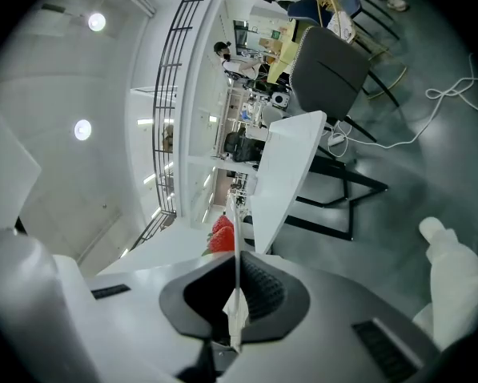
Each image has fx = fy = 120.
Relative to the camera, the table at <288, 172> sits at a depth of 47.0cm.
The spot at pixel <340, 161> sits 97.0cm from the camera.
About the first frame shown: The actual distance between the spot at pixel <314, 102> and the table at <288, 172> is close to 38.2cm.
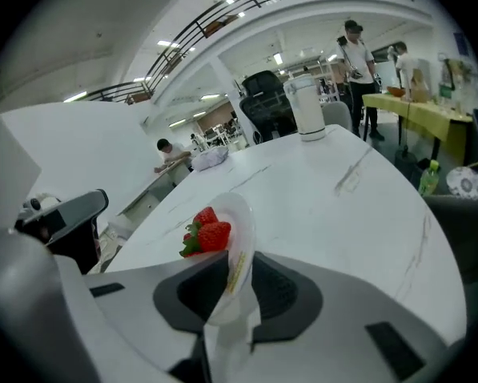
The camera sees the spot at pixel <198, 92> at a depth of 364.0cm.
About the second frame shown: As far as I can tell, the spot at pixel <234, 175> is 35.4cm from the camera.
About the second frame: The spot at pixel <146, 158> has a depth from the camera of 157.1cm.
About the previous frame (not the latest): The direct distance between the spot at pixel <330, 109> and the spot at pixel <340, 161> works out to 73.4cm.
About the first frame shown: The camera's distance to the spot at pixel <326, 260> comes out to 86.2cm.
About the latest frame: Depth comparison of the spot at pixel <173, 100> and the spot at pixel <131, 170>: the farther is the spot at pixel <173, 100>.
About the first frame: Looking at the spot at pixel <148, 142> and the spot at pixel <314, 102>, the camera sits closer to the spot at pixel <314, 102>.
